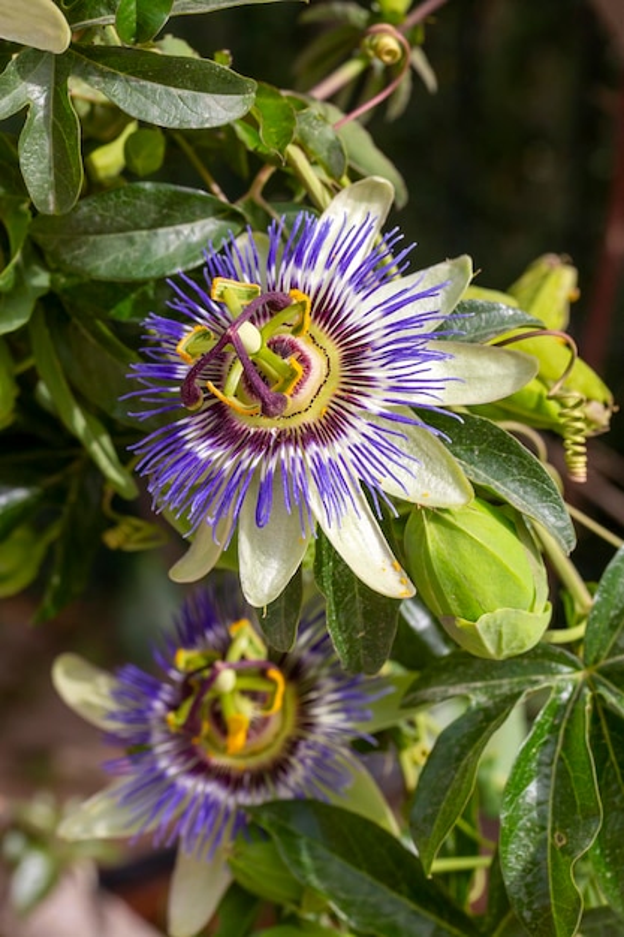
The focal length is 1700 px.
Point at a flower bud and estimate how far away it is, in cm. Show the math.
Pixel: (479, 577)
Endpoints: (428, 509), (530, 647)
Span in pixels = √((530 − 428)² + (647 − 509)²) = 172 px
Actual span ≈ 3.0 cm
Distance = focal length × actual span ÷ span in pixels = 1700 × 3.0 ÷ 172 = 29.7 cm
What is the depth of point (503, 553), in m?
0.299
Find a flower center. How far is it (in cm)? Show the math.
Pixel: (259, 356)
Endpoints: (178, 343), (331, 368)
Span in pixels = √((331 − 178)² + (368 − 343)²) = 155 px
Actual span ≈ 2.8 cm
Distance = focal length × actual span ÷ span in pixels = 1700 × 2.8 ÷ 155 = 30.7 cm
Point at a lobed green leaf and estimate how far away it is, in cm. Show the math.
Pixel: (136, 232)
Endpoints: (41, 244), (243, 219)
Span in pixels = √((243 − 41)² + (244 − 219)²) = 204 px
Actual span ≈ 3.7 cm
Distance = focal length × actual span ÷ span in pixels = 1700 × 3.7 ÷ 204 = 30.8 cm
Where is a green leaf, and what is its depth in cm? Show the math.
Pixel: (362, 870)
Endpoints: (255, 807), (473, 936)
Span in pixels = √((473 − 255)² + (936 − 807)²) = 253 px
Actual span ≈ 5.1 cm
Distance = focal length × actual span ÷ span in pixels = 1700 × 5.1 ÷ 253 = 34.3 cm
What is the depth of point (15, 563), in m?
0.390
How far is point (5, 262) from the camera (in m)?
0.320
